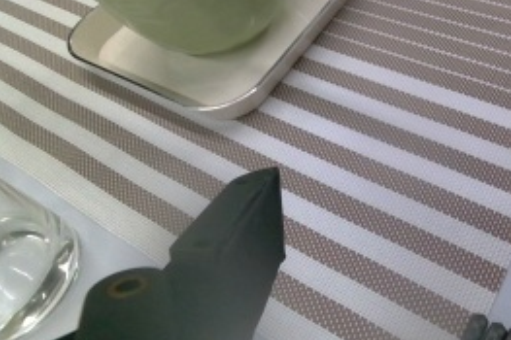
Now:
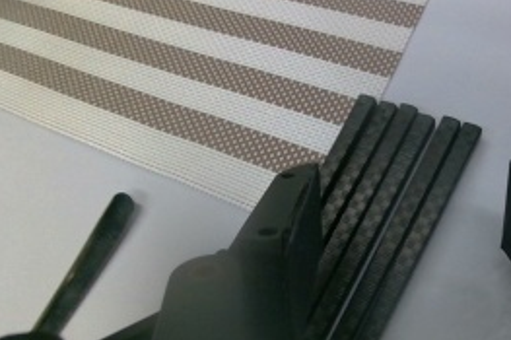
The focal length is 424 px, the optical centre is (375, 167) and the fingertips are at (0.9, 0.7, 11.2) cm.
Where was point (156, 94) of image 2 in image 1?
[290, 272]
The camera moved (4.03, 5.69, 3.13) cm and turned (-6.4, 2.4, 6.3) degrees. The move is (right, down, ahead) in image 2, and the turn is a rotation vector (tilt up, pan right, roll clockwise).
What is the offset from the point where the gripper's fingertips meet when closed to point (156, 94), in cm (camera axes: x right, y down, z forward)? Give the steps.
Same point in image 1: (290, 272)
Lens distortion: small
With the camera's turn undone = (290, 272) rotated by (6.4, -2.4, -6.3) degrees = (283, 233)
Shift in y = 233 - 94 = 139 px
Pixels from centre = 233 - 167 = 66 px
Depth = (focal length * move down - pixels from centre * move ahead) / shift = (424 * 5.69 - 66 * 3.13) / 139 = (2412.56 - 206.58) / 139 = 2205.98 / 139 = 15.9 cm
Right of the camera = (x - centre x) * depth / focal length = (156 - 375) * 15.9 / 424 = -8.2 cm
Down from the camera = (y - centre y) * depth / focal length = (94 - 167) * 15.9 / 424 = -2.7 cm
Offset = (right, down, depth) - fingertips = (-8.2, -2.7, 15.9) - (0.9, 0.7, 11.2) = (-9.1, -3.4, 4.7) cm
Would the fingertips close on that exact spot? no
